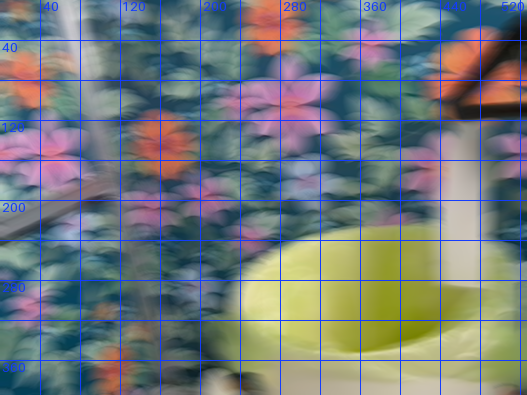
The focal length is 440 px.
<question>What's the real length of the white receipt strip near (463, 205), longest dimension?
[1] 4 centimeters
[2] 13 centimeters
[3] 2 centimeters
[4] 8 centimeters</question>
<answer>2</answer>
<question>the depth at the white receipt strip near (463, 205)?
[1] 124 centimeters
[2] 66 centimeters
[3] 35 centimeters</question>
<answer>3</answer>
